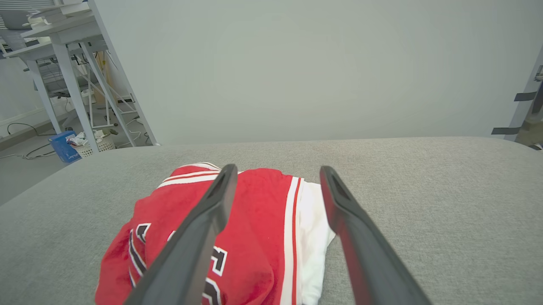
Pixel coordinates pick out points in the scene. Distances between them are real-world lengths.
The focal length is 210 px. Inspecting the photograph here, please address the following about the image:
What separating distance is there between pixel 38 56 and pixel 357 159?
1969mm

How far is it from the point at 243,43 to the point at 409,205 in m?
0.556

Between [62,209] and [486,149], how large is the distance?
74.4 cm

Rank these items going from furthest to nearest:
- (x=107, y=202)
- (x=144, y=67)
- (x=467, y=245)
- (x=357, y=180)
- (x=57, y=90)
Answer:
(x=57, y=90) → (x=144, y=67) → (x=107, y=202) → (x=357, y=180) → (x=467, y=245)

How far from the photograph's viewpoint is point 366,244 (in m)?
0.066

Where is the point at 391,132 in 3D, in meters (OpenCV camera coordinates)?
(0.355, -0.054, 0.610)

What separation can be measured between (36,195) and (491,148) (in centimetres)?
88.7

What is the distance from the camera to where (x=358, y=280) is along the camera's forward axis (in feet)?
0.204

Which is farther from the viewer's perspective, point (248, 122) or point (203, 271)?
point (248, 122)

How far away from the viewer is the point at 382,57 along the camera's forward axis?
523 millimetres

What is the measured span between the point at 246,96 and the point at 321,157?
38.3cm

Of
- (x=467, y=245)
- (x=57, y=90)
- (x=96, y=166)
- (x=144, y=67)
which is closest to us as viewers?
(x=467, y=245)

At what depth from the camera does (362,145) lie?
40.9 centimetres

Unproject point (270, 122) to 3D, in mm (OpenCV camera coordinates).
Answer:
(-1, -96, 693)

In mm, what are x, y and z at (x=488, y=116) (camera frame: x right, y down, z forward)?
(578, -93, 530)

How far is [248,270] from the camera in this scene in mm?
166

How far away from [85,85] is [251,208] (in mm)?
2839

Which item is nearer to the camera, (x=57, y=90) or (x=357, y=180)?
(x=357, y=180)

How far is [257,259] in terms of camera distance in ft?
0.580

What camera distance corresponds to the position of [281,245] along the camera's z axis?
0.211m

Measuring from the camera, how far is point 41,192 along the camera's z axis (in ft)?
1.393

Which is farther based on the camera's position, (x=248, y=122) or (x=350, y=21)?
(x=248, y=122)

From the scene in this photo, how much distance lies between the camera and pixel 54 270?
244 millimetres
